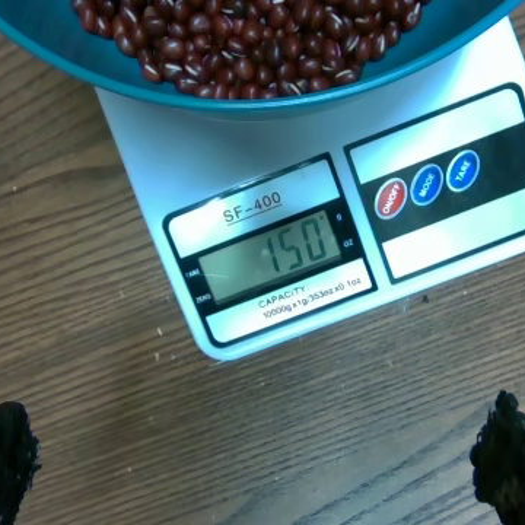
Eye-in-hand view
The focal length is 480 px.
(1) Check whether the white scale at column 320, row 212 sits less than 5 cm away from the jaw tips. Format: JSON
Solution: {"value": false}
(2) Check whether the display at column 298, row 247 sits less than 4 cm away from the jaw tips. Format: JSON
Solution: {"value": false}
